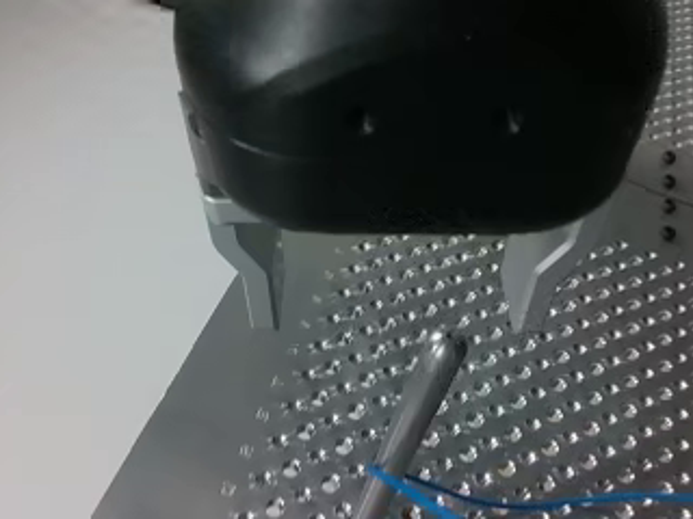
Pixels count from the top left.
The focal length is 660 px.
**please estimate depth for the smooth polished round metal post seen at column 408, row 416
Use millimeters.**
203

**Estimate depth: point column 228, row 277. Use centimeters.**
38.5

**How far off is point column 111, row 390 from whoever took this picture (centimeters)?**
32.6

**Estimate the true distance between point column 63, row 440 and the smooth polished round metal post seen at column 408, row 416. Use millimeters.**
186

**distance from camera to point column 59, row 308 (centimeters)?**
35.5

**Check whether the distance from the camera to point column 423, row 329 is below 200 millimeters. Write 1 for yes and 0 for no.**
0

